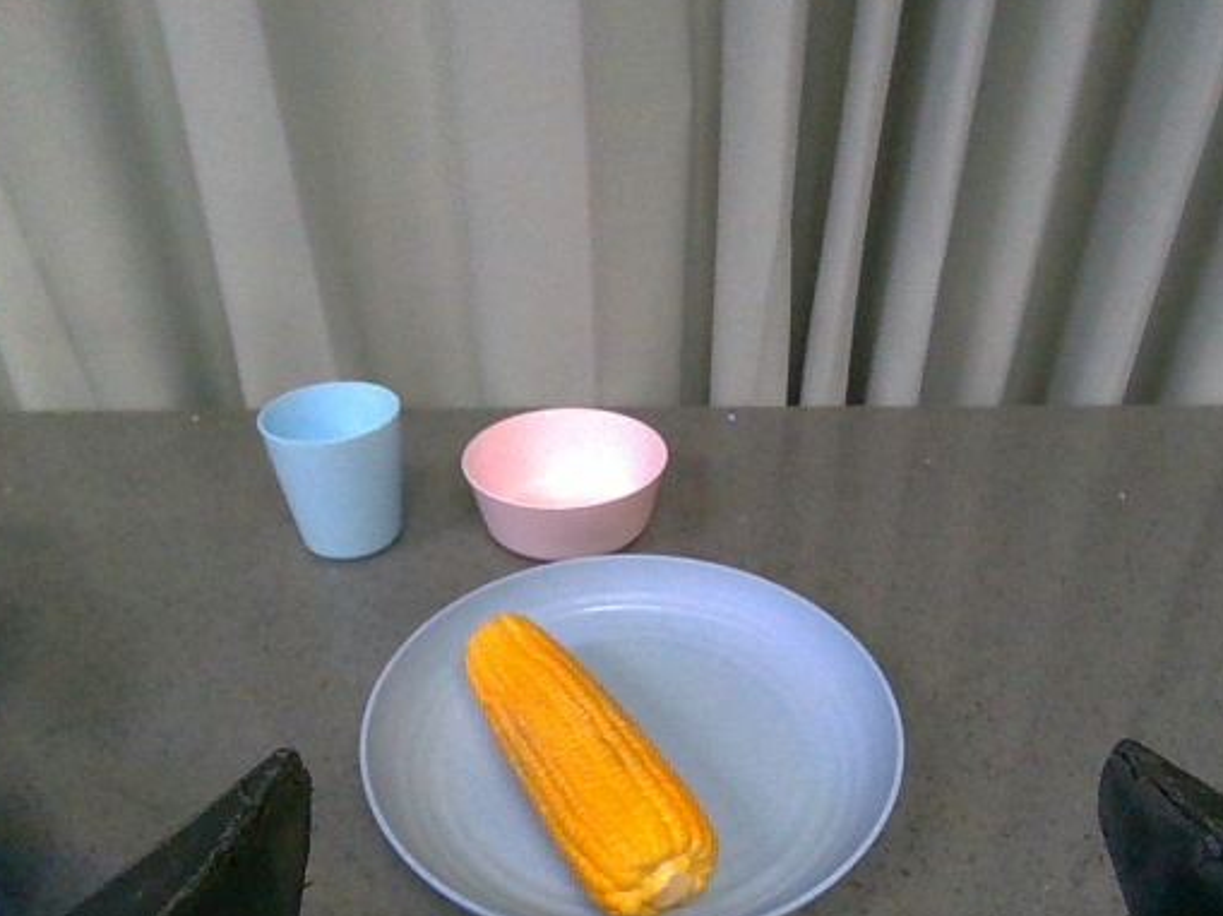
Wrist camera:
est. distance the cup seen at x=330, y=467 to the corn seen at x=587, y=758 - 24 cm.
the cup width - 7 cm.
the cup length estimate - 10 cm.
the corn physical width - 5 cm.
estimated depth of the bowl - 61 cm.
